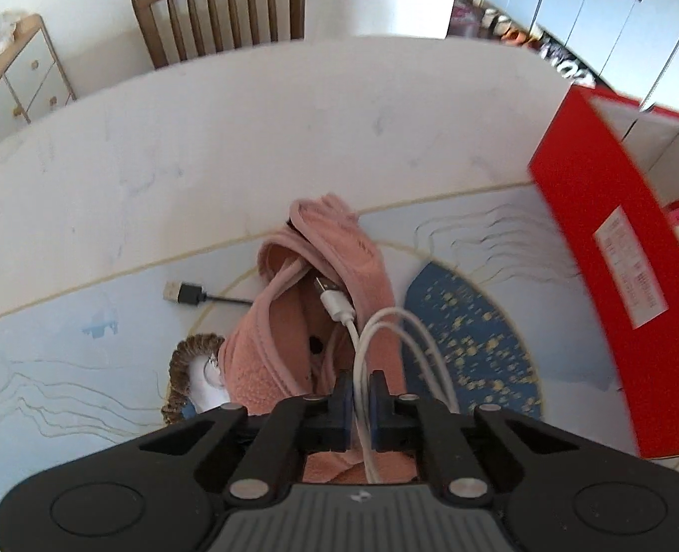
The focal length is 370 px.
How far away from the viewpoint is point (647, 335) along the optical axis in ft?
0.615

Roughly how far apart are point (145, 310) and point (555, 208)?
1.118 ft

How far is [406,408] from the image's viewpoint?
0.317 feet

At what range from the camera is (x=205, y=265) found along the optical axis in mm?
262

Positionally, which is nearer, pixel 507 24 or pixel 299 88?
pixel 299 88

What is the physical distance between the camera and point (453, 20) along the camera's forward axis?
211.3 cm

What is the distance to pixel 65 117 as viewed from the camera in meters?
0.365

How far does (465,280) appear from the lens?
25.9 centimetres

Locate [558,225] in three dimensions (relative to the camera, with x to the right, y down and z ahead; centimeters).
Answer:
(19.1, -4.6, 28.5)

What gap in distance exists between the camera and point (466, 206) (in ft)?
0.954

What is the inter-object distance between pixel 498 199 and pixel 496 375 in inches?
6.04

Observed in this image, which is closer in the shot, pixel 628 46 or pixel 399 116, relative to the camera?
pixel 399 116

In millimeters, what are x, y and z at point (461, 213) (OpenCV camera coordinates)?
(98, -51, 288)

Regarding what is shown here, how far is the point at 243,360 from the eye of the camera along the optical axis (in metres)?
0.168

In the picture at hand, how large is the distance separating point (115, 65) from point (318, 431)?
1.235 m

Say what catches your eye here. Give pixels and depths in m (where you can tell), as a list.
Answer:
- patterned table mat [64,357]: 0.224 m
- white charging cable [360,366]
- black USB plug [184,293]: 0.246 m
- pink fleece garment [314,317]

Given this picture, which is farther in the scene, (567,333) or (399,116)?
(399,116)

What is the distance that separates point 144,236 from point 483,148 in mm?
315
